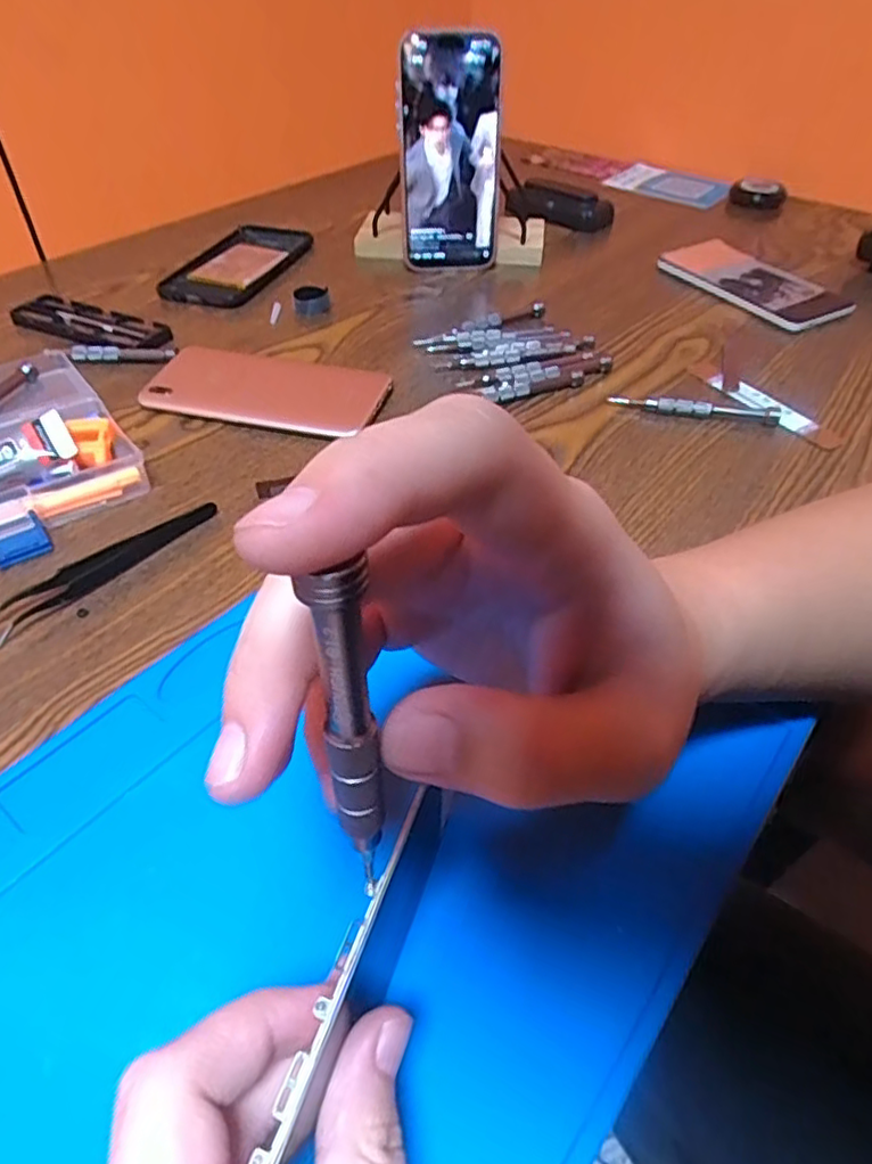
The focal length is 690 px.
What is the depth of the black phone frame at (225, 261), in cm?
61.5
